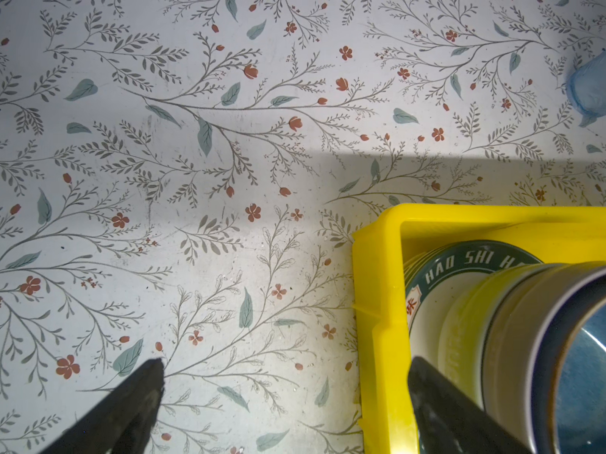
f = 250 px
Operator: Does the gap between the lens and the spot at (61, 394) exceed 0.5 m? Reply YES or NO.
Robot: NO
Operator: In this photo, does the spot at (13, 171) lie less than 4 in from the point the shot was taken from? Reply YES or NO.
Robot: NO
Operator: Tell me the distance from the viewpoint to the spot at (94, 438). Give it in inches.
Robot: approximately 2.3 in
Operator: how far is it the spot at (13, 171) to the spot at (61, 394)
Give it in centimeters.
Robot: approximately 19.7 cm
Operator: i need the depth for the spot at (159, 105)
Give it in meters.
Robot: approximately 0.256 m
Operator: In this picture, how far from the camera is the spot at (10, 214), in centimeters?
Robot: approximately 21.4 cm
